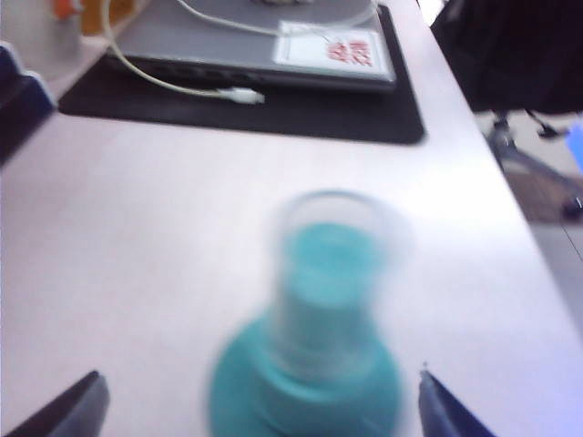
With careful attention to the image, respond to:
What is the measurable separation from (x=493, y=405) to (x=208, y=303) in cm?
12.3

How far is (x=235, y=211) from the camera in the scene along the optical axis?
8.97 inches

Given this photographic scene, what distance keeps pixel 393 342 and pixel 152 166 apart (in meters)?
0.173

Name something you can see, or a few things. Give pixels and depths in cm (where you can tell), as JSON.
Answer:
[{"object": "clear lid", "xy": [336, 219]}, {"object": "black mat", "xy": [274, 113], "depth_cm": 29.7}, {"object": "sprayer", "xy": [310, 392]}, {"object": "laptop", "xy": [265, 55], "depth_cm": 31.7}]

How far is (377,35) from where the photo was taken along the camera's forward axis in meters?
0.358

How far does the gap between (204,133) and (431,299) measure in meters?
0.181

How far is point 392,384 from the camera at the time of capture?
0.163 metres

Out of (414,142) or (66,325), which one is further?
(414,142)

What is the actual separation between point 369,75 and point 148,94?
162 mm

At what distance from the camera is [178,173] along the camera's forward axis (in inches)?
9.79

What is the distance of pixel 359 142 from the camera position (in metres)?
0.283

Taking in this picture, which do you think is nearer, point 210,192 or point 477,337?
point 477,337

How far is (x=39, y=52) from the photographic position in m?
0.313

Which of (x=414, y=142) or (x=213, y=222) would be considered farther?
(x=414, y=142)

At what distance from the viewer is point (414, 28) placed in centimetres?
43.9

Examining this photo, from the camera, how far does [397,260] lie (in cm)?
21.0

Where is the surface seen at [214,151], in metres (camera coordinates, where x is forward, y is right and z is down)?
(0.267, -0.055, -0.044)

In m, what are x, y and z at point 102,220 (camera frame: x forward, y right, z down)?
(0.217, -0.103, 0.001)
